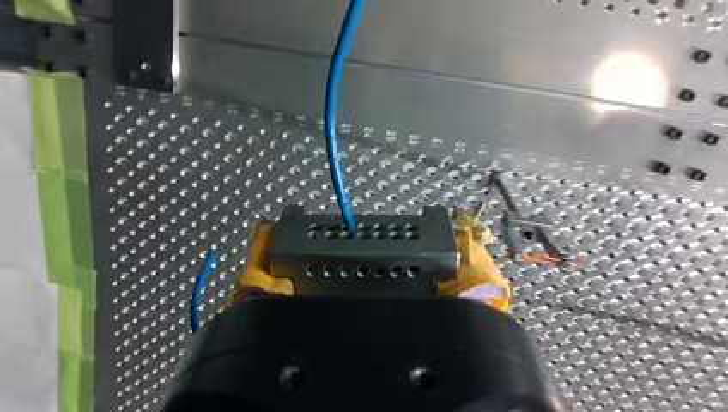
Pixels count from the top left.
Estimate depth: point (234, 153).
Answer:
Around 46.4 cm
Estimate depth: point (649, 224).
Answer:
Around 44.9 cm
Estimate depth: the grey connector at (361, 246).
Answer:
Around 12.0 cm
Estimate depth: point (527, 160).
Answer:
Around 44.0 cm
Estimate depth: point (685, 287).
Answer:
Around 46.6 cm
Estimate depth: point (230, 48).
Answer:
Around 43.2 cm
